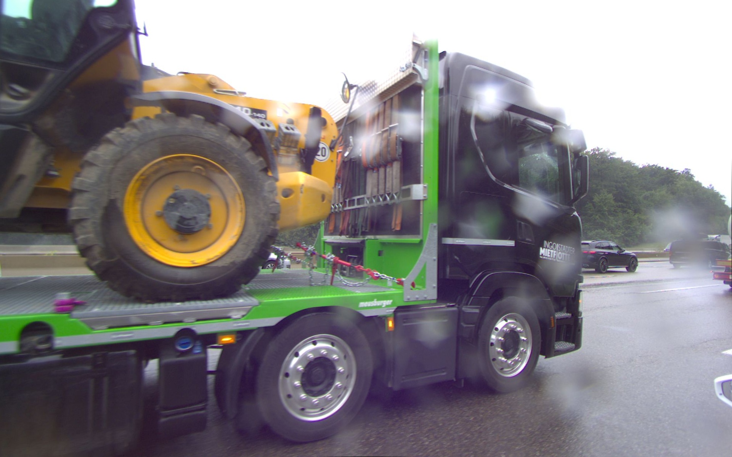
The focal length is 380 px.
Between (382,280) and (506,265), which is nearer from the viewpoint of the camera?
(382,280)

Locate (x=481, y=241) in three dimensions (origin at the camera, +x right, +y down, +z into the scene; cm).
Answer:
(104, 9, 348)

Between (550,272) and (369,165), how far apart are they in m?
2.04

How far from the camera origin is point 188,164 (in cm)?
241

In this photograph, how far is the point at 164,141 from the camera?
2329mm

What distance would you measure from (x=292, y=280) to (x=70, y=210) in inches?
65.9

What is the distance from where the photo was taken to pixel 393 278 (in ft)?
10.7

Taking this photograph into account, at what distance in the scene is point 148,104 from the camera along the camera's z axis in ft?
8.48

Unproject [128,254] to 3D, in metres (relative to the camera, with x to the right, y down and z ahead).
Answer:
(-1.48, 0.13, 2.31)

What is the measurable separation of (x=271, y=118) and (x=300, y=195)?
2.39 ft

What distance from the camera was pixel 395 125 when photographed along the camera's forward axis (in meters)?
3.15

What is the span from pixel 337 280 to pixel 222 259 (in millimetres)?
1239

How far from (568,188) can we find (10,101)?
4.46m

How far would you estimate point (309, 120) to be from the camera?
11.9 ft

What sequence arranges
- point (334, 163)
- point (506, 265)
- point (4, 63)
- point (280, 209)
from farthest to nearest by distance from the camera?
1. point (334, 163)
2. point (506, 265)
3. point (280, 209)
4. point (4, 63)

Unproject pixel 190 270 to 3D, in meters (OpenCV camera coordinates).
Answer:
(-1.12, 0.23, 2.36)

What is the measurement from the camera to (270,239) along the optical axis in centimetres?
320

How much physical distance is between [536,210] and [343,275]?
2.50m

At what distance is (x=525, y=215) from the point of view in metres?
4.08

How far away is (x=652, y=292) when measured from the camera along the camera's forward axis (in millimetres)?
10200

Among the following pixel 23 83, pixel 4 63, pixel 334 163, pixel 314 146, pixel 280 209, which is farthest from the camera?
pixel 334 163

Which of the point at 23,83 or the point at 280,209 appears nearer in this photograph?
the point at 23,83
